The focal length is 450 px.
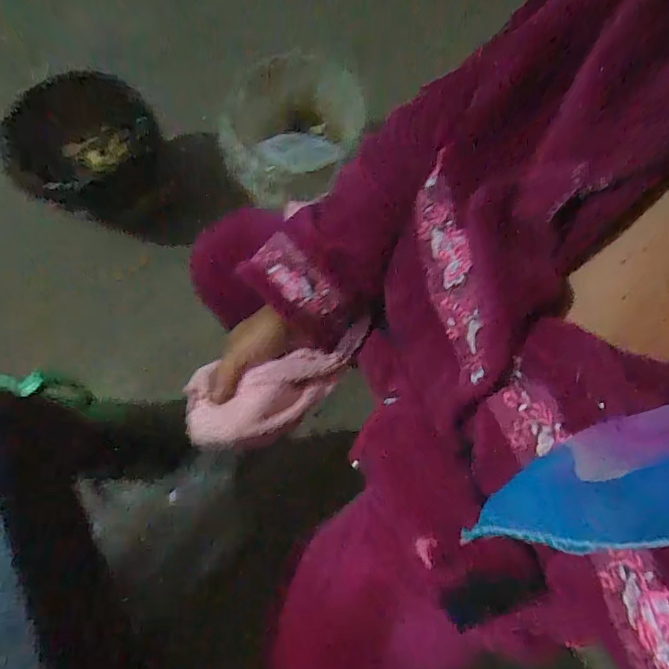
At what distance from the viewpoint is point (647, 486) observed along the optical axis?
13.1cm

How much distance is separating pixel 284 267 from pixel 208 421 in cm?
16.1

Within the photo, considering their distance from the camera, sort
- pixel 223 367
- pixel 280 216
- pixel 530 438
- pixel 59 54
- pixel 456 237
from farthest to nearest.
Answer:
pixel 280 216
pixel 223 367
pixel 59 54
pixel 456 237
pixel 530 438

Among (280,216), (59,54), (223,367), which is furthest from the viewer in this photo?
(280,216)

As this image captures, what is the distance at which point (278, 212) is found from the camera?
1.750ft

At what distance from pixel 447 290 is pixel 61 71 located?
0.34 meters

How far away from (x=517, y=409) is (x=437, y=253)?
0.12m

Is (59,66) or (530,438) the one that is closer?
(530,438)

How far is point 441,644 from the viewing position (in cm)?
37.9

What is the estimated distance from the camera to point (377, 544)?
42.8 cm

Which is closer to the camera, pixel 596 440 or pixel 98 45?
pixel 596 440

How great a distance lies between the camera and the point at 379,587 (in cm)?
41.4

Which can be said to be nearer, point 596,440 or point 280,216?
point 596,440

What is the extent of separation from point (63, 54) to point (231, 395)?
11.66 inches

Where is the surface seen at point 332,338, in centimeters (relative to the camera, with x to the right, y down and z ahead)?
(-0.2, 0.4, 44.3)

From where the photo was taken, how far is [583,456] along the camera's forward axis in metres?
0.14

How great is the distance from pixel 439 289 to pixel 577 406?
0.366ft

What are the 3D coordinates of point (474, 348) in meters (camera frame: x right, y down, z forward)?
(0.082, 0.008, 0.265)

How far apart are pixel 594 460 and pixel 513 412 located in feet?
0.33

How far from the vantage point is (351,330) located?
44.4cm

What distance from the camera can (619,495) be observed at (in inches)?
5.24

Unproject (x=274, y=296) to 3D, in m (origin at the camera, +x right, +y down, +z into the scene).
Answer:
(-0.055, -0.034, 0.411)

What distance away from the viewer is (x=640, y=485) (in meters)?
0.13
